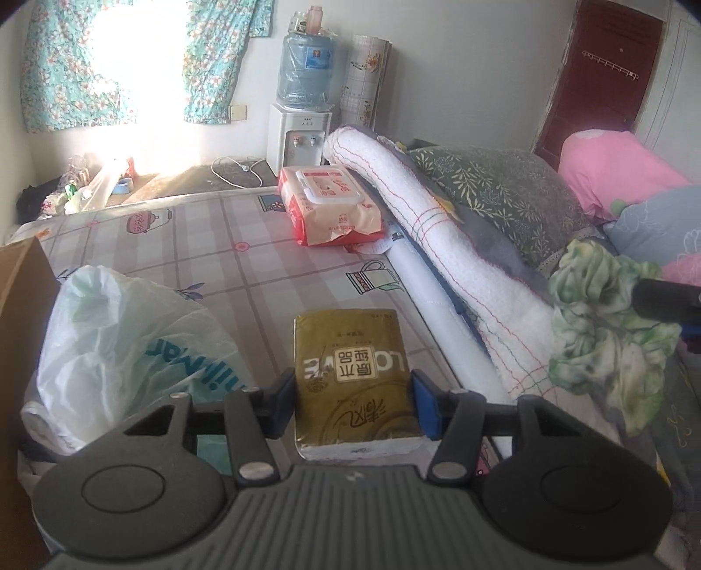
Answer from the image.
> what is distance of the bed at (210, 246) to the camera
~0.404 meters
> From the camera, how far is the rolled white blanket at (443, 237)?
~0.367 meters
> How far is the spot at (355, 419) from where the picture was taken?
~0.121 meters
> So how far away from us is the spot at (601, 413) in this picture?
~0.256 meters
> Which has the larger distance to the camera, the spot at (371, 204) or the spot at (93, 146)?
the spot at (93, 146)
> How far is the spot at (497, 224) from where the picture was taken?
~0.416 meters
